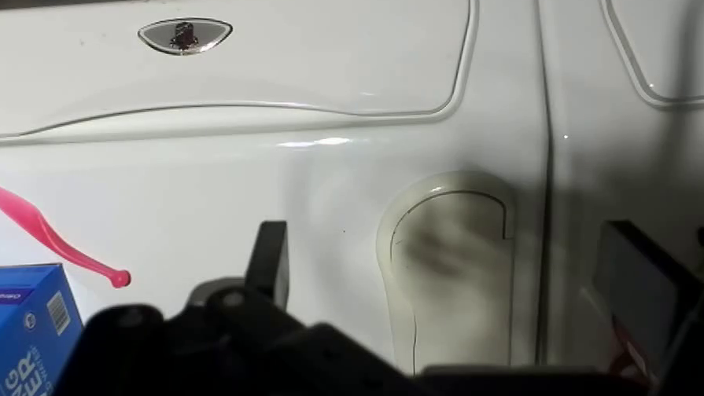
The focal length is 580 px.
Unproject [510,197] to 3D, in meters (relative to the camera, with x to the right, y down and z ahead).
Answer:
(0.148, -0.001, 0.546)

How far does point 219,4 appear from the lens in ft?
1.704

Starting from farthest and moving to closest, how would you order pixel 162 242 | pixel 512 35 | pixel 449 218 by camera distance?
pixel 162 242 → pixel 449 218 → pixel 512 35

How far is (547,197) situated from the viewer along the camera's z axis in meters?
0.565

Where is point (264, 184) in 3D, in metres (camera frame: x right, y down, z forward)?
(-0.085, -0.014, 0.559)

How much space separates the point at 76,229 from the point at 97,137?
0.110m

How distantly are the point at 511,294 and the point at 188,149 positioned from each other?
350mm

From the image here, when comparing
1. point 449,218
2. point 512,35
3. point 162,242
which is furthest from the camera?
point 162,242

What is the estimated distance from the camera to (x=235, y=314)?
111 millimetres

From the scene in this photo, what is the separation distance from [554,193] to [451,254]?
113 mm

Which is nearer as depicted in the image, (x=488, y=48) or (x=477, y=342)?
(x=488, y=48)

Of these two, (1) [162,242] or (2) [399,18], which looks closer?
(2) [399,18]

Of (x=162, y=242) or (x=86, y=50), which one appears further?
(x=162, y=242)

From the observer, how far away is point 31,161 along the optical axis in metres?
0.564

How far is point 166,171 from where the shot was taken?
56.2cm

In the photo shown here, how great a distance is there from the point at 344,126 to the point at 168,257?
0.784ft

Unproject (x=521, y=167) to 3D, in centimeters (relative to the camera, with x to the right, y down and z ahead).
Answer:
(15.6, -2.8, 53.6)

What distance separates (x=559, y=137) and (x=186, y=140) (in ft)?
1.143

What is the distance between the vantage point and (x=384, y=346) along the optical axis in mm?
628

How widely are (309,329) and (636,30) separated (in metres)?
0.499

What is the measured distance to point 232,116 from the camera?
534 millimetres

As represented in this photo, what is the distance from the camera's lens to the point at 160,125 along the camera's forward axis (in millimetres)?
542

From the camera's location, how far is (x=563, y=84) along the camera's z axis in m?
0.515
